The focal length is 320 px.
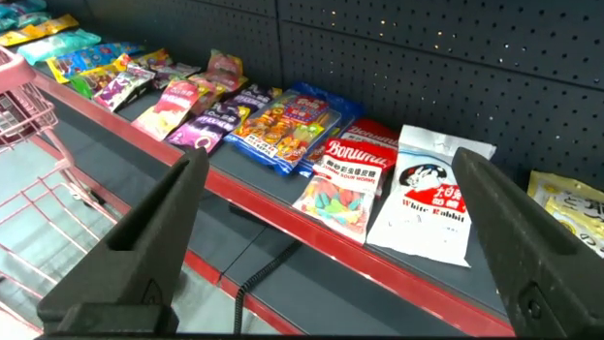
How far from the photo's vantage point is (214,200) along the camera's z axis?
1.062 m

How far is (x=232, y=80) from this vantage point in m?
0.794

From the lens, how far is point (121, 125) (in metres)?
0.723

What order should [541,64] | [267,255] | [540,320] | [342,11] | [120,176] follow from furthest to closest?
1. [120,176]
2. [267,255]
3. [342,11]
4. [541,64]
5. [540,320]

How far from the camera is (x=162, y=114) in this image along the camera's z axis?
0.696 meters

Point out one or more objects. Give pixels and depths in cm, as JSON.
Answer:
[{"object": "white bag", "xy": [432, 204], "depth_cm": 47.2}]

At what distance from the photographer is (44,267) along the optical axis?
97.6cm

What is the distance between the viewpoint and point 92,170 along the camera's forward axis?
1154mm

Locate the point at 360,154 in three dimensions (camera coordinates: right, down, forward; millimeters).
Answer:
(100, -26, 537)

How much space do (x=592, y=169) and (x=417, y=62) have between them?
325 millimetres

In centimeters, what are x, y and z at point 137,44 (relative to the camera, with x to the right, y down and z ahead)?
(-52.8, -40.6, 102.7)

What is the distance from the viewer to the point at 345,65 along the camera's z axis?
64.2 centimetres

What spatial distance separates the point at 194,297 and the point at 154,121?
534mm

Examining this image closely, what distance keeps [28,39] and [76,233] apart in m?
0.661

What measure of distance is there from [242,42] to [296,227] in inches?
19.36

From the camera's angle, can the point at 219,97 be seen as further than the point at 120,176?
No

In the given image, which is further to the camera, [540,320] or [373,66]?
[373,66]

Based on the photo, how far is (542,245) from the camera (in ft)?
0.257
